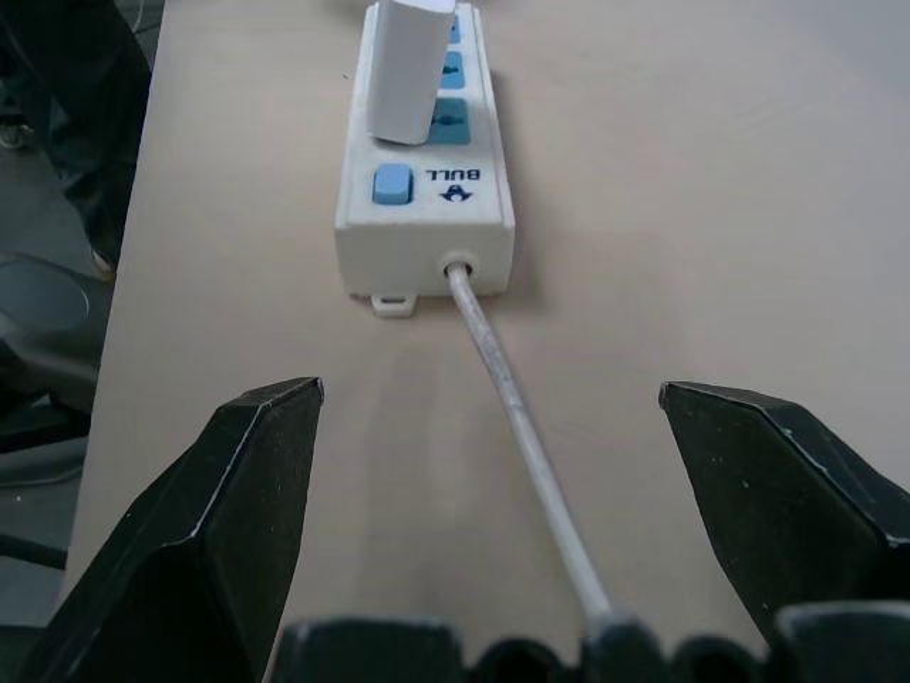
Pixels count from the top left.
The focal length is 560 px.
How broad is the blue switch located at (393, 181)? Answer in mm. approx. 12 mm
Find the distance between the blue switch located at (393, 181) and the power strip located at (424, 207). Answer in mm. approx. 13 mm
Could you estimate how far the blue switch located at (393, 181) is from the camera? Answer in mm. approx. 177 mm
